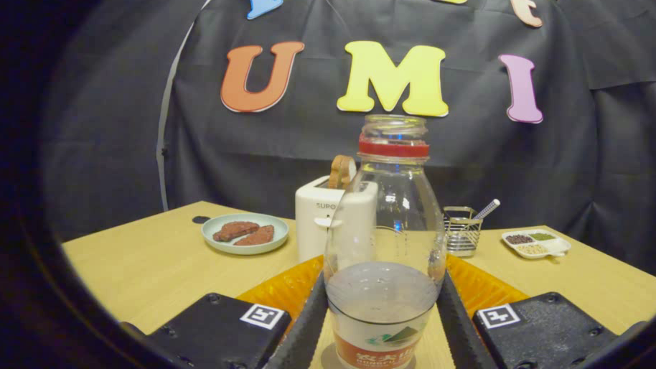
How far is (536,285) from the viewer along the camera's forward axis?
247 millimetres

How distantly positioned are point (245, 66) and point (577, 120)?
1320 mm

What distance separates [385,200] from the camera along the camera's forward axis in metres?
0.094

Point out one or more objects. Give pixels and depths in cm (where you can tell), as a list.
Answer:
- bottle (385, 243): 9.2 cm
- small divided dish (537, 243): 37.9 cm
- table (132, 264)
- white toaster (321, 220): 33.3 cm
- pale plate (245, 234): 52.6 cm
- wire basket (463, 232)

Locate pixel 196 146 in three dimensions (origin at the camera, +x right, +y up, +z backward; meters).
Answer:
(-0.515, 0.146, -0.792)

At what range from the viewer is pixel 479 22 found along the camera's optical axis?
53.6cm

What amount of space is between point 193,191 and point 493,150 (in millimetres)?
1081

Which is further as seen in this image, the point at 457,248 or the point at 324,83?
the point at 324,83

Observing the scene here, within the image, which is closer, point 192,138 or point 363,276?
point 363,276

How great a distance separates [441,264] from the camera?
9.5 centimetres

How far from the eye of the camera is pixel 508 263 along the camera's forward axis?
350mm

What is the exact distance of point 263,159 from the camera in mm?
732

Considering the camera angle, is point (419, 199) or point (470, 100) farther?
point (470, 100)

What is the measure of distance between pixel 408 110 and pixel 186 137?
825 mm

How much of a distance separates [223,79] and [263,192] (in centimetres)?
51.1

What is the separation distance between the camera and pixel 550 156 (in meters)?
0.540

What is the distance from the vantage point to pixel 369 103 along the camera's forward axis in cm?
65.2

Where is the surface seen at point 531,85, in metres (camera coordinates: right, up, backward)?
(0.692, 0.394, -0.519)
